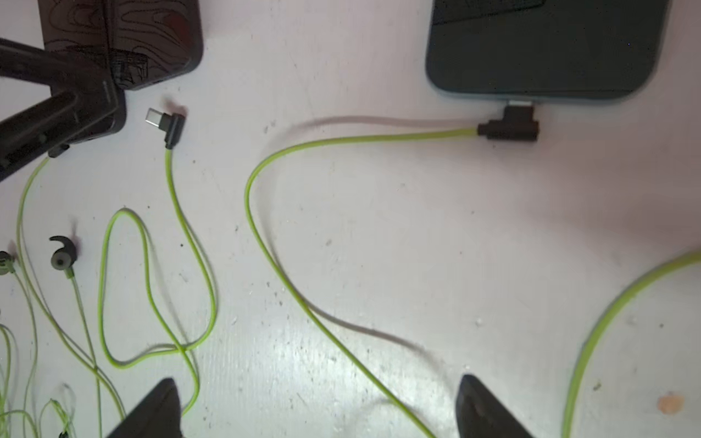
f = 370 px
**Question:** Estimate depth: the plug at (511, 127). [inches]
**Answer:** 5.6 in

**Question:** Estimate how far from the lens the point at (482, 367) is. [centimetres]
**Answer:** 16.4 cm

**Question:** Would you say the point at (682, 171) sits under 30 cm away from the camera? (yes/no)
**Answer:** yes

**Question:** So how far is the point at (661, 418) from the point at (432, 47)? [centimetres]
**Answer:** 14.8 cm

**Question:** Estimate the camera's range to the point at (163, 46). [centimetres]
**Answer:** 20.0 cm

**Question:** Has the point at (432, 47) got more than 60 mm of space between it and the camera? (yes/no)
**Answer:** yes

